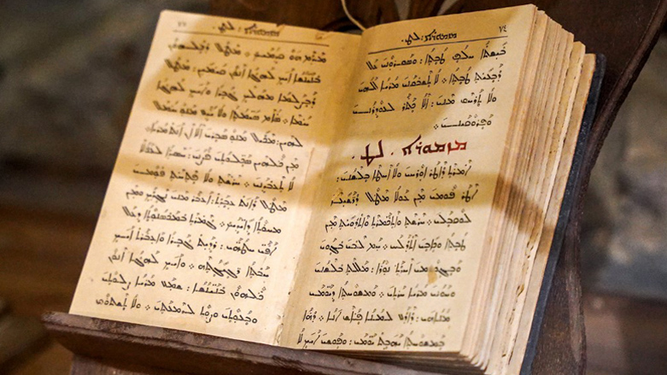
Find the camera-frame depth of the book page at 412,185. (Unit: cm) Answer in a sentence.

I'd estimate 67cm.

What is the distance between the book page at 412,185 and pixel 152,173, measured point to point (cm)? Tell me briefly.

Estimated: 18cm.

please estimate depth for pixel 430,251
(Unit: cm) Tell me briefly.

65cm from the camera.

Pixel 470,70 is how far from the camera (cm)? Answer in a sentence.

Its depth is about 68cm.

